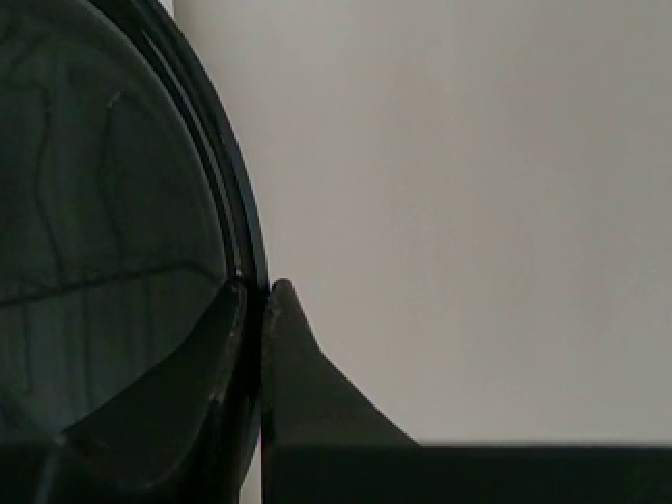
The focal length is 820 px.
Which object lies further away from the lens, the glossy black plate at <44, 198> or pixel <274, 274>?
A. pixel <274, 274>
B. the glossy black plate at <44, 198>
A
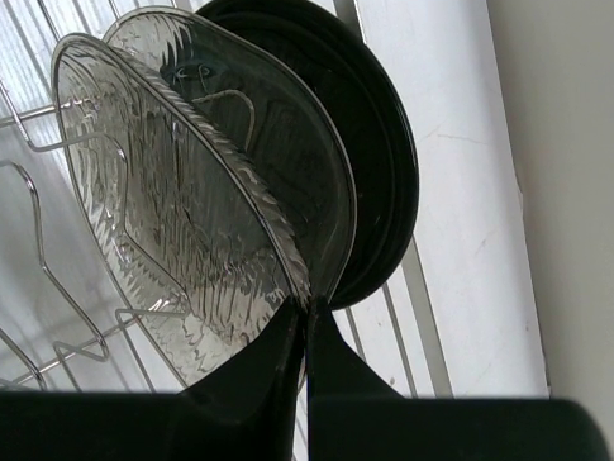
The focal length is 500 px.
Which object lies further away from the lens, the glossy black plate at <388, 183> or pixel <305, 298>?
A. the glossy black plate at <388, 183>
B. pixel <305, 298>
A
